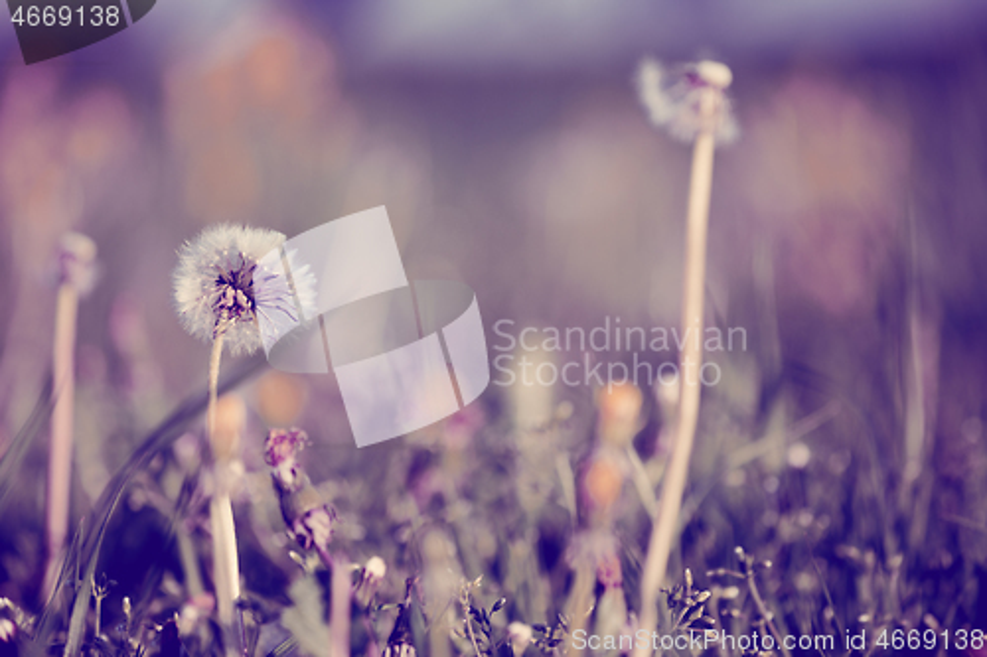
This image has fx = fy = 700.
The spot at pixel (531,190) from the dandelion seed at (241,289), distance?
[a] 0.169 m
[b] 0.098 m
a

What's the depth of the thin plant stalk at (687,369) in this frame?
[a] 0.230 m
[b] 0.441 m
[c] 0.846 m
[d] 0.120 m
a

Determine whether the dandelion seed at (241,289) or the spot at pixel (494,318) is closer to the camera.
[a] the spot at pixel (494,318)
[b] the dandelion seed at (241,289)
b

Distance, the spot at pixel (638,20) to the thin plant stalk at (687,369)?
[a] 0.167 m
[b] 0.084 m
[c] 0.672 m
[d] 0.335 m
a

